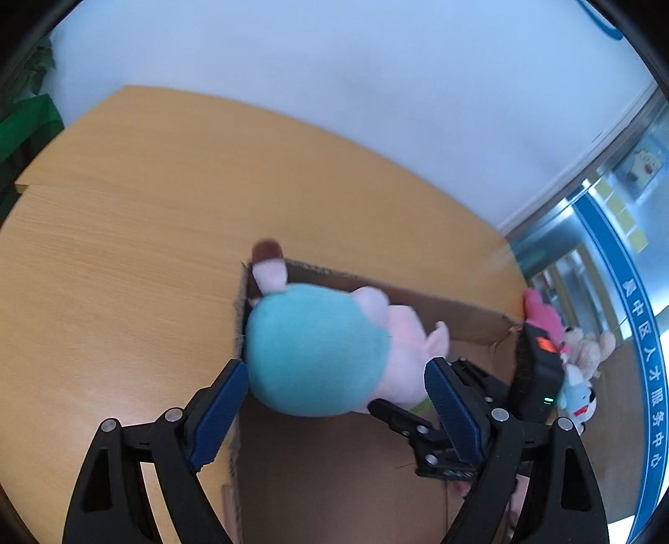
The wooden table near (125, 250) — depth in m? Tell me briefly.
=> 0.196 m from the camera.
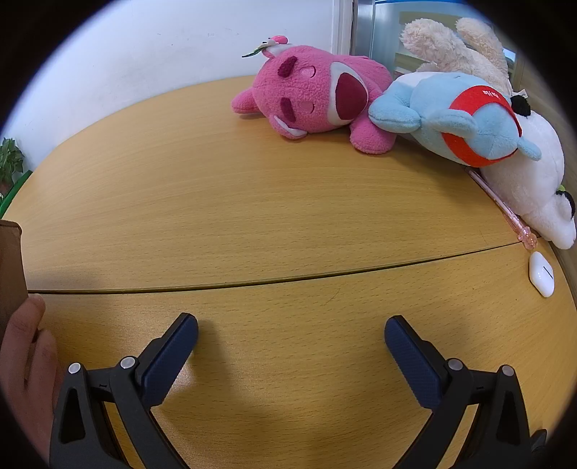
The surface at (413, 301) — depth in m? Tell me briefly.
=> 0.113 m from the camera.
